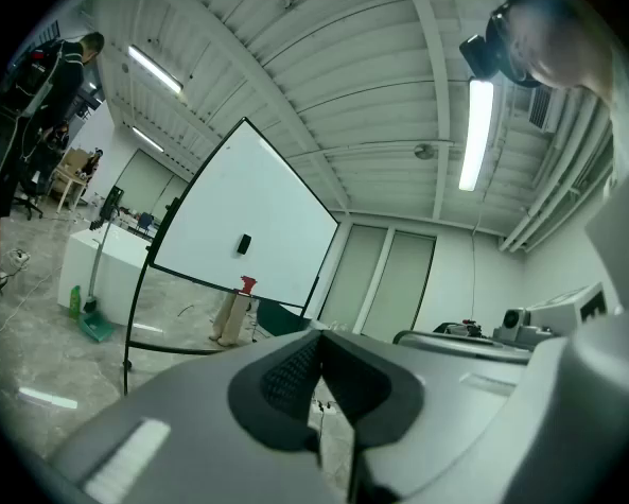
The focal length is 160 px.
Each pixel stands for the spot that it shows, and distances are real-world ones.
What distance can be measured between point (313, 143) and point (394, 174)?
109.4 centimetres

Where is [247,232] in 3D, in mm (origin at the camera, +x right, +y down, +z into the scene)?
(-346, -99, 799)

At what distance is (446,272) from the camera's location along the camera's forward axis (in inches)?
69.83

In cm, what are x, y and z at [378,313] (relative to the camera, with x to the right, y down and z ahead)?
(91.8, 89.6, 212.8)

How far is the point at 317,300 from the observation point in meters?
2.624

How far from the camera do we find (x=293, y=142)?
77.48 inches

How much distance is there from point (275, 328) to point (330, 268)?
50.41 inches

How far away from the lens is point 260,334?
76.57 inches

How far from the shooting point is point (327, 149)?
166.1 cm

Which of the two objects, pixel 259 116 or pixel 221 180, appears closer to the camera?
pixel 221 180

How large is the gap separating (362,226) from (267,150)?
225.6 centimetres

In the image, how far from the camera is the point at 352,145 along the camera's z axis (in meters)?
1.462

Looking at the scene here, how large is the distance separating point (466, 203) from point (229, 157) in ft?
8.229

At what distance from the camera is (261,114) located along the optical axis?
5.391 ft

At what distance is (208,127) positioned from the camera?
2158 mm

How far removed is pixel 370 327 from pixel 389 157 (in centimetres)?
225.4

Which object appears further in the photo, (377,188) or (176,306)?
(377,188)

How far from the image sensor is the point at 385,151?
1.533 meters

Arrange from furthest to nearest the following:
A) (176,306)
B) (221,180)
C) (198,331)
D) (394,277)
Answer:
(394,277) → (176,306) → (198,331) → (221,180)

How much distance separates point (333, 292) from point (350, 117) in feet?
7.895

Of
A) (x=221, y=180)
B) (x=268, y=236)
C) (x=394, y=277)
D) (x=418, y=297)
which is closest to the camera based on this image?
(x=221, y=180)

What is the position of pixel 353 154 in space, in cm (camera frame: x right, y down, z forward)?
(47.4, -121.3, 177.3)

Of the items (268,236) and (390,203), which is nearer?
(268,236)
